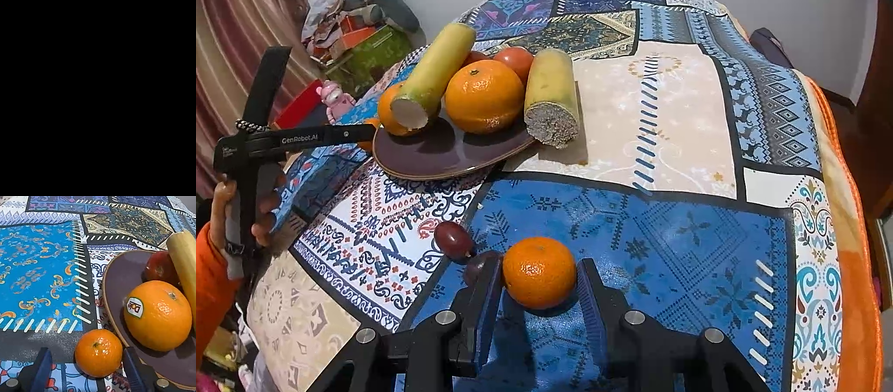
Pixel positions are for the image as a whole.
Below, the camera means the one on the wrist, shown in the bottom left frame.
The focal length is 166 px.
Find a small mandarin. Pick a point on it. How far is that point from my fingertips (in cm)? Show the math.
Where the fingertips would meet: pixel (88, 352), depth ≈ 13.1 cm
Small mandarin: pixel (98, 352), depth ≈ 11.5 cm
Forward = object depth - fingertip depth = 11.5 - 13.1 = -1.6 cm
Right of the fingertips ≈ 0.7 cm
Down from the fingertips ≈ -0.4 cm
Distance = √(forward² + right² + down²) = √((-1.6)² + 0.7² + (-0.4)²) = 1.8 cm
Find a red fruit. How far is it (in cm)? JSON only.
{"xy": [157, 267], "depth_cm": 17.8}
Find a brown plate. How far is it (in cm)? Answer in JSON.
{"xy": [190, 372], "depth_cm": 13.6}
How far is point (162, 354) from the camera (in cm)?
14.4
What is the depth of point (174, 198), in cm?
44.9
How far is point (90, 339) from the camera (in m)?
0.12
